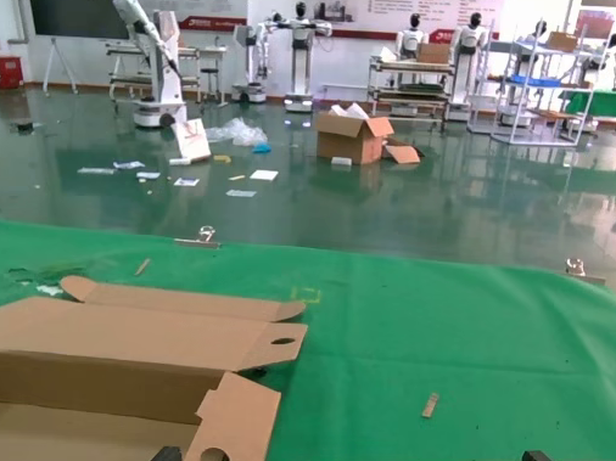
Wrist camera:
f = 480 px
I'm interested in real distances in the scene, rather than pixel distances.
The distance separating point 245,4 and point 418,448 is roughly 589 cm.
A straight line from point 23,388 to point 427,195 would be 327 cm long.
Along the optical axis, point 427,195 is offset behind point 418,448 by 307 cm.
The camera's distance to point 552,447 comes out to 39 cm.
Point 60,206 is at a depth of 300 cm.
